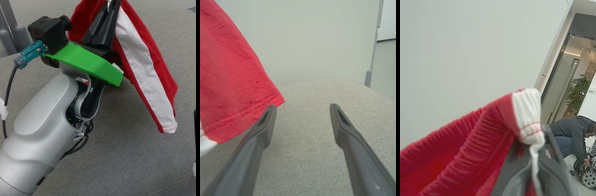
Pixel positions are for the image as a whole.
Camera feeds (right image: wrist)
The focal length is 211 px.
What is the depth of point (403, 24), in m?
0.516
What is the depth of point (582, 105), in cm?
442.6
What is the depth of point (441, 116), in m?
0.705
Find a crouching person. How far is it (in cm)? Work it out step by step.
Location: (573, 138)
Opposite edges: (567, 156), (576, 116)
Size in the image = √((576 − 567)² + (156 − 116)²) = 41 px
True size ≈ 55.6 cm
Depth = focal length × true size / size in the image = 211 × 55.6 / 41 = 286.1 cm
